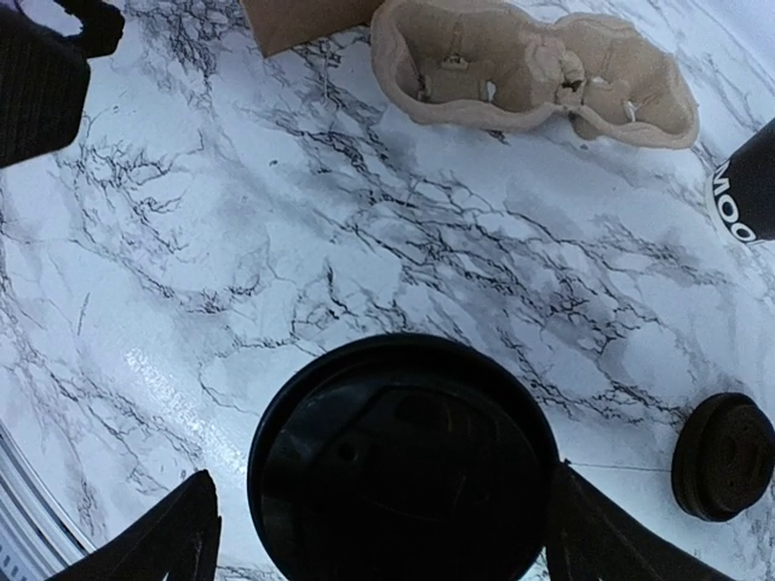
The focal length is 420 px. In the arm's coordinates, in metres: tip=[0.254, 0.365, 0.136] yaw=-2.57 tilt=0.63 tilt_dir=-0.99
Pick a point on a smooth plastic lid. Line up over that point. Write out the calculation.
Smooth plastic lid: at (400, 472)
Where the gripper would land: (382, 497)
Offset right in the image ≈ 0.004 m
Offset up in the image ≈ 0.007 m
Image right, in the arm's axes = (cos(yaw), sin(yaw)) = (cos(-2.57), sin(-2.57)) = (-0.841, -0.541)
Image up, in the arm's axes = (-sin(yaw), cos(yaw)) = (0.541, -0.841)
Move = offset right × image right + offset up × image up = 0.004 × (-0.841, -0.541) + 0.007 × (0.541, -0.841) = (0.000, -0.008) m
New position = tip + move = (0.254, 0.365) + (0.000, -0.008) = (0.254, 0.357) m
Distance to move = √(0.000² + (-0.008)²) = 0.008 m
Lined up before the move (within 0.02 m)? 0.008 < 0.02, so yes
